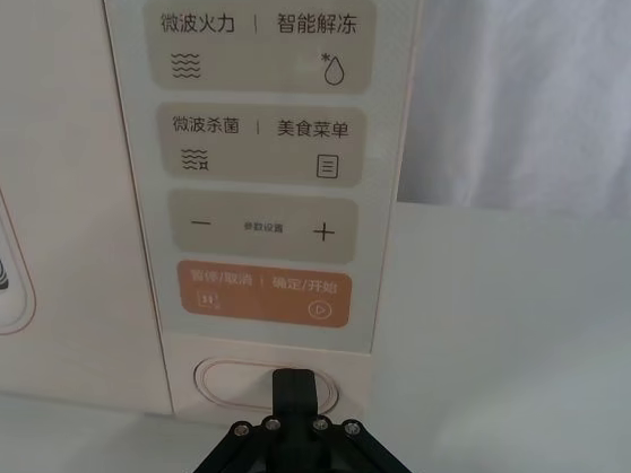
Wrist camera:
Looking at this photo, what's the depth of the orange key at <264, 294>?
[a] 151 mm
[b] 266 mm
[a]
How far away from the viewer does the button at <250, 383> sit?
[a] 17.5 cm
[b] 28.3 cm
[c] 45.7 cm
[a]
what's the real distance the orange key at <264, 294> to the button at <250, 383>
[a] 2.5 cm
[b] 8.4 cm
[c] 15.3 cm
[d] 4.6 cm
[d]
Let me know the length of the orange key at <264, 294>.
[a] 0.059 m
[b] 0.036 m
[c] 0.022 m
[a]
